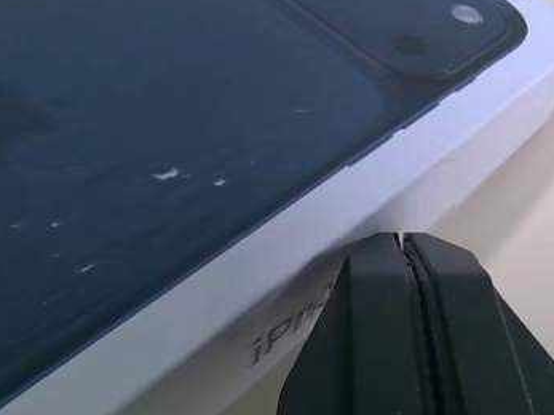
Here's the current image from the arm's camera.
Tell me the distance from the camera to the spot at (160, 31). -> about 4.4 in
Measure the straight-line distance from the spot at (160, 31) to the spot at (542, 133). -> about 3.7 in
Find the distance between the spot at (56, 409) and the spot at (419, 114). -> about 2.7 in
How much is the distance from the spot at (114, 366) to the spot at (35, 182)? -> about 1.2 in
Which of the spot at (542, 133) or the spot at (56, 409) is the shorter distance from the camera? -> the spot at (56, 409)
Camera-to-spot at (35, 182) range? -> about 3.5 in
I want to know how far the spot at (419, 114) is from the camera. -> about 4.1 in
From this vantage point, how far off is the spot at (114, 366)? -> about 3.0 in
